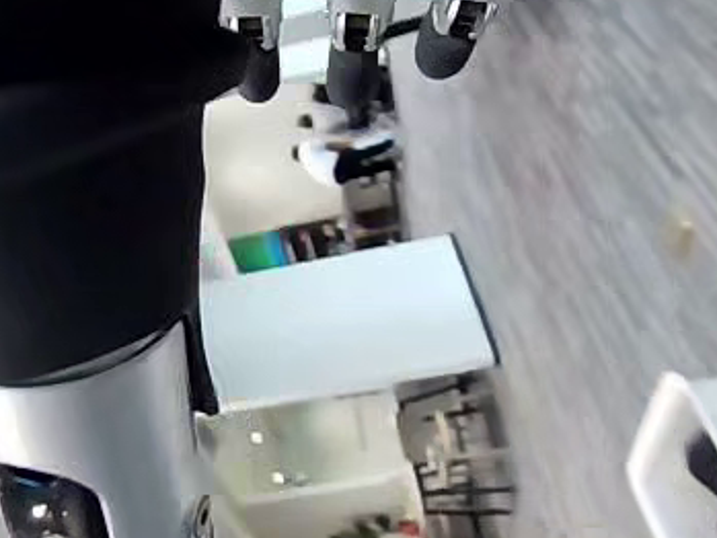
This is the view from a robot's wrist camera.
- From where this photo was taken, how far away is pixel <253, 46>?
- Around 0.14m
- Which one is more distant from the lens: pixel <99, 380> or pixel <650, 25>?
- Pixel <650, 25>
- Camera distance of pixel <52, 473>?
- Around 0.07m
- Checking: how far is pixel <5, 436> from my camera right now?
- Around 0.07m
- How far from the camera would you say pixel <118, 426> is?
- Around 0.07m
